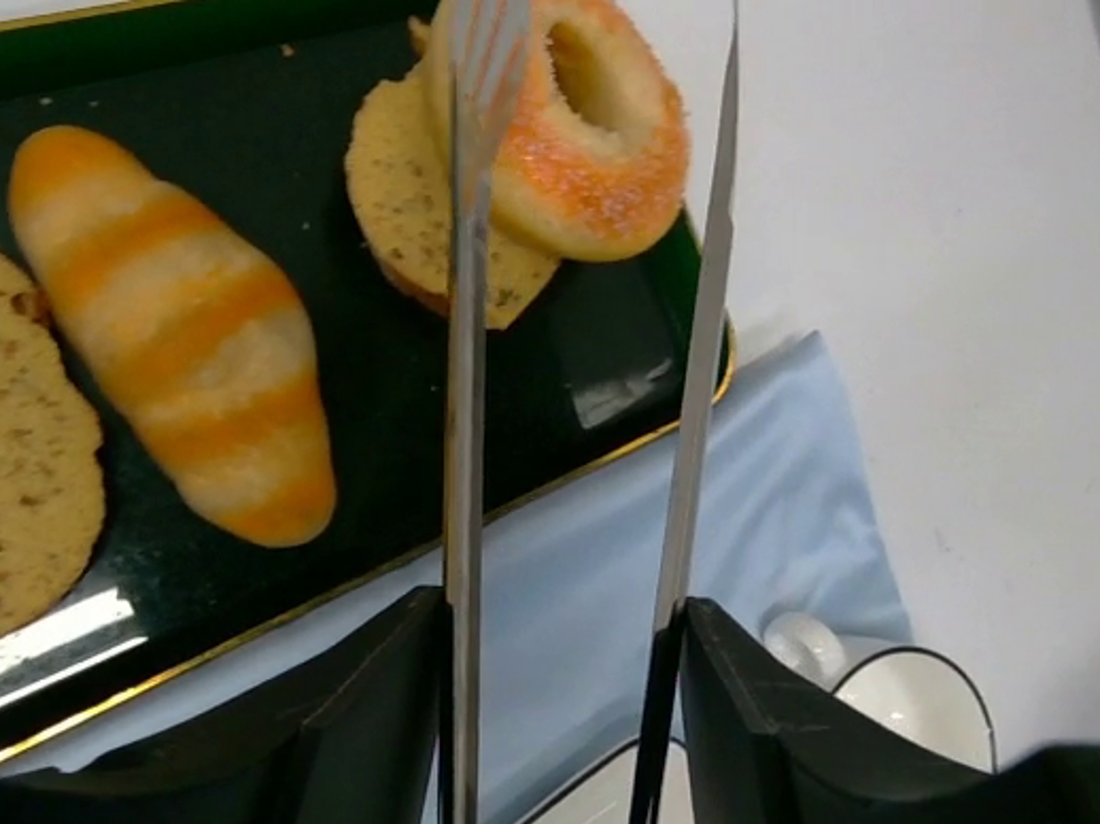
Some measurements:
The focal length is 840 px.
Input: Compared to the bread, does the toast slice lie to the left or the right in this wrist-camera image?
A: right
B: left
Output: B
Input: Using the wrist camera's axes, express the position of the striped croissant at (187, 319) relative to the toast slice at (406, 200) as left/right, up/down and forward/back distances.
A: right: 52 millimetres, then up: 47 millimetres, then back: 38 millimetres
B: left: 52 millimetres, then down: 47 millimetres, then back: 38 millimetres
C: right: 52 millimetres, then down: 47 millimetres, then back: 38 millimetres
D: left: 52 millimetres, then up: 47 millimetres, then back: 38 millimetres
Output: B
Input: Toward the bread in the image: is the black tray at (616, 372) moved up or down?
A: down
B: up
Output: B
